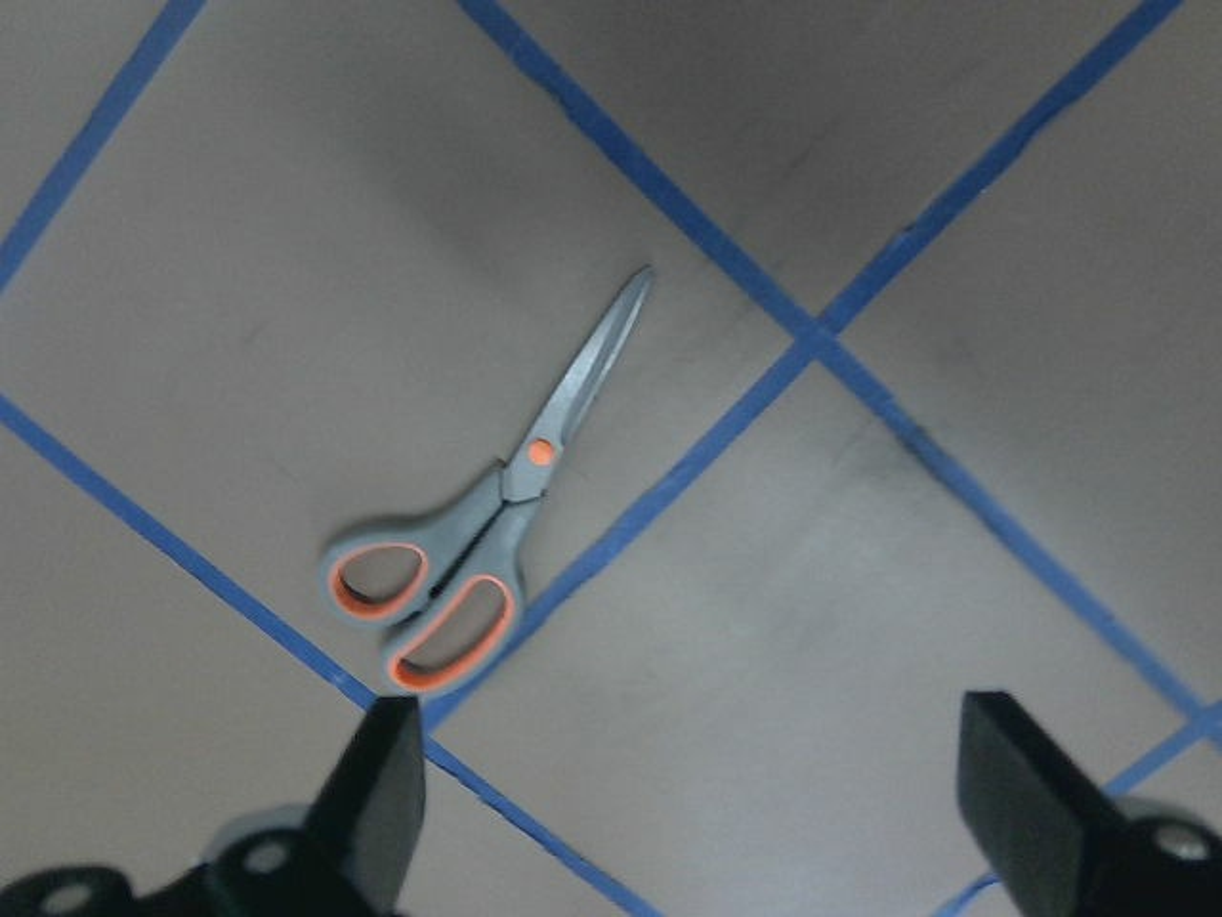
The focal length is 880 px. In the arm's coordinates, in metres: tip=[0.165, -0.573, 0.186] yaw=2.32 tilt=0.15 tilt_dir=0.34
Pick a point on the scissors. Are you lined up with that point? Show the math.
Scissors: pixel (434, 581)
Going straight down, the gripper lands at: (677, 495)
Offset right in the image ≈ -0.094 m
Offset up in the image ≈ -0.032 m
Image right, in the arm's axes = (cos(yaw), sin(yaw)) = (cos(2.32), sin(2.32)) = (-0.681, 0.732)
Image up, in the arm's axes = (-sin(yaw), cos(yaw)) = (-0.732, -0.681)
Move = offset right × image right + offset up × image up = -0.094 × (-0.681, 0.732) + (-0.032) × (-0.732, -0.681) = (0.087, -0.047) m
Target = tip + move = (0.165, -0.573) + (0.087, -0.047) = (0.252, -0.620) m
Length of the move = √(0.087² + (-0.047)²) = 0.099 m
Lined up (within 0.02 m)? 0.099 ≥ 0.02, so no
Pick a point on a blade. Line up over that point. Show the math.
Blade: pixel (531, 467)
Going straight down, the gripper lands at: (677, 495)
Offset right in the image ≈ -0.054 m
Offset up in the image ≈ 0.014 m
Image right, in the arm's axes = (cos(yaw), sin(yaw)) = (cos(2.32), sin(2.32)) = (-0.681, 0.732)
Image up, in the arm's axes = (-sin(yaw), cos(yaw)) = (-0.732, -0.681)
Move = offset right × image right + offset up × image up = -0.054 × (-0.681, 0.732) + 0.014 × (-0.732, -0.681) = (0.027, -0.049) m
Target = tip + move = (0.165, -0.573) + (0.027, -0.049) = (0.192, -0.622) m
Length of the move = √(0.027² + (-0.049)²) = 0.056 m
Lined up already (within 0.02 m)? 0.056 ≥ 0.02, so no
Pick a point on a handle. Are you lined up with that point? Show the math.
Handle: pixel (489, 568)
Going straight down, the gripper lands at: (677, 495)
Offset right in the image ≈ -0.071 m
Offset up in the image ≈ -0.025 m
Image right, in the arm's axes = (cos(yaw), sin(yaw)) = (cos(2.32), sin(2.32)) = (-0.681, 0.732)
Image up, in the arm's axes = (-sin(yaw), cos(yaw)) = (-0.732, -0.681)
Move = offset right × image right + offset up × image up = -0.071 × (-0.681, 0.732) + (-0.025) × (-0.732, -0.681) = (0.067, -0.035) m
Target = tip + move = (0.165, -0.573) + (0.067, -0.035) = (0.232, -0.608) m
Length of the move = √(0.067² + (-0.035)²) = 0.076 m
Lined up (within 0.02 m)? 0.076 ≥ 0.02, so no
